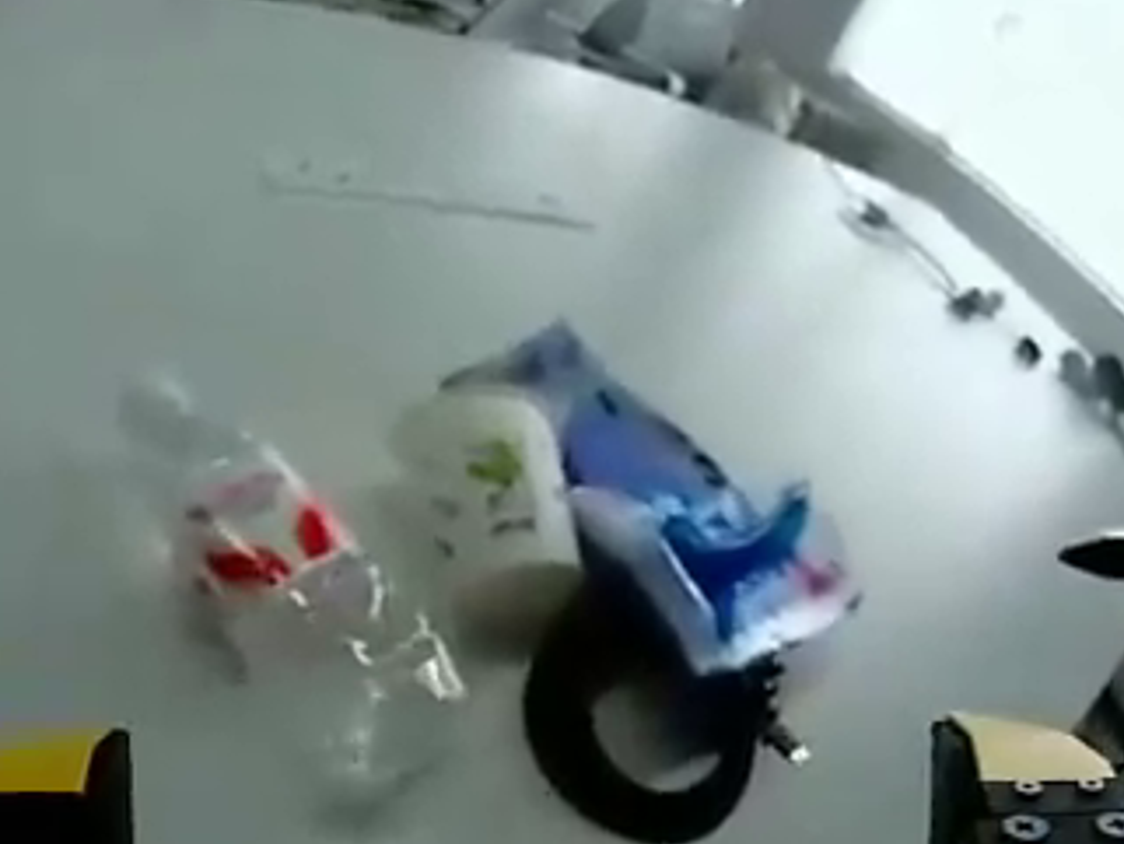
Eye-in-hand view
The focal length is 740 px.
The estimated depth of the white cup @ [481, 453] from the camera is 29 cm.
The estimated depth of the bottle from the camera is 23 cm.
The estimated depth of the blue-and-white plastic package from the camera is 31 cm.
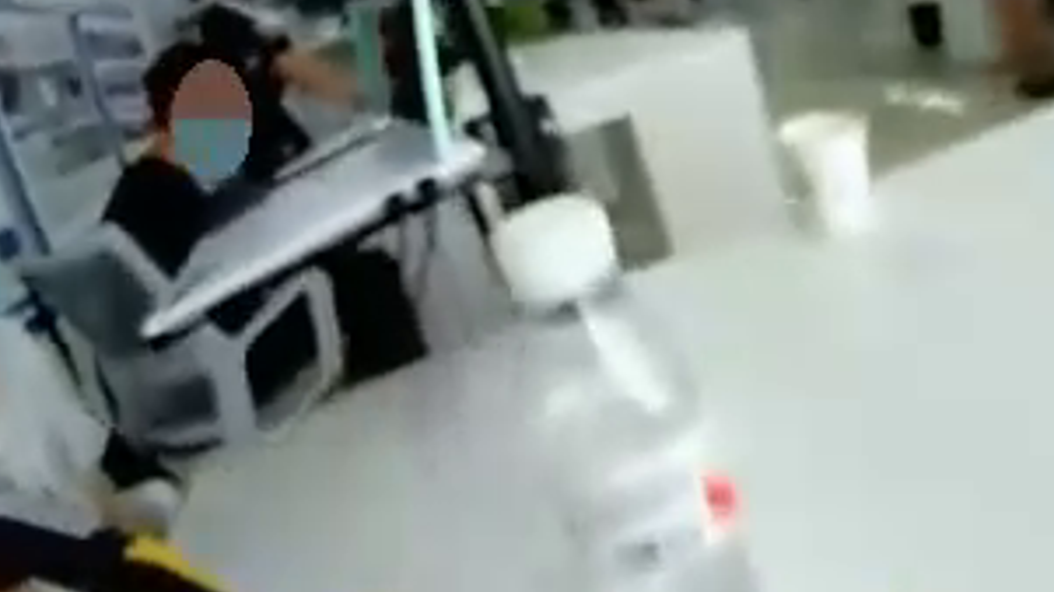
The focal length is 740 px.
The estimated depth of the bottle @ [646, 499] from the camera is 21 cm.
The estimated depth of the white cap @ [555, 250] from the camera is 19 cm.
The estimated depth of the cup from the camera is 53 cm.
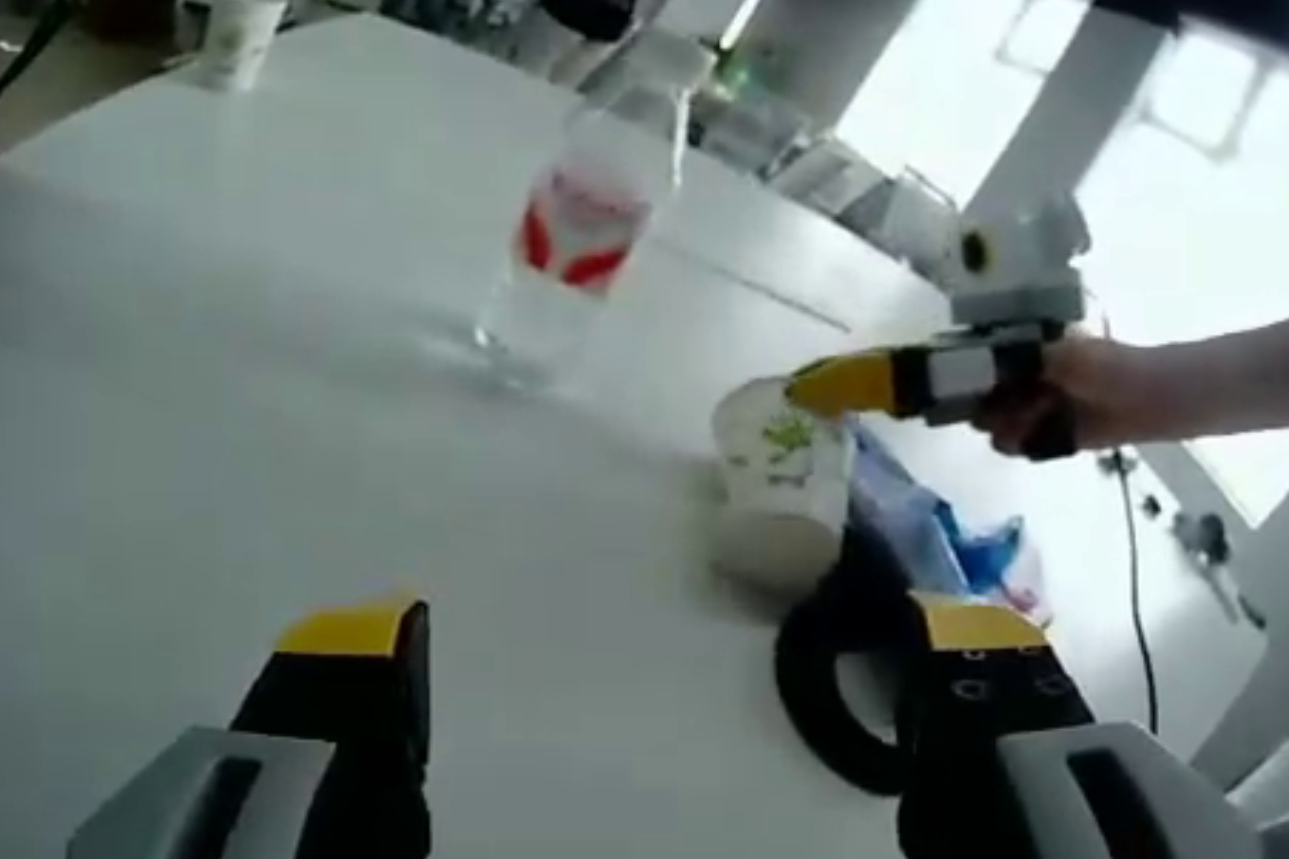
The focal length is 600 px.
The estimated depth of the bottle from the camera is 23 cm.
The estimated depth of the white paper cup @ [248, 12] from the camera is 35 cm.
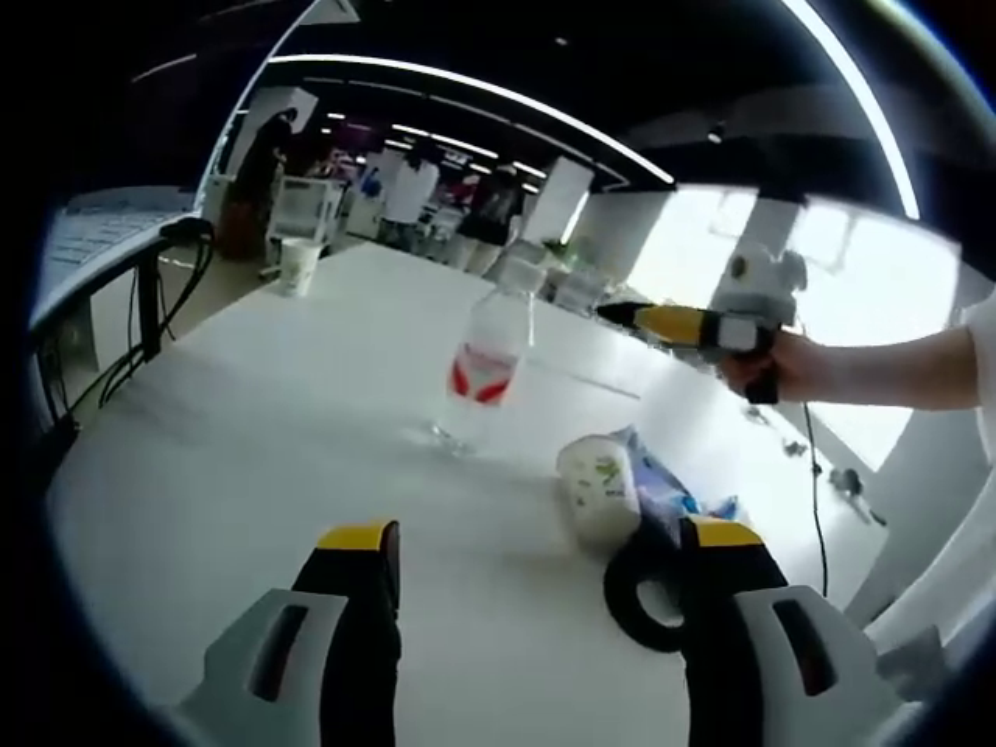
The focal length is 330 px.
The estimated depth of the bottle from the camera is 25 cm.
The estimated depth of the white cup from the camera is 38 cm.
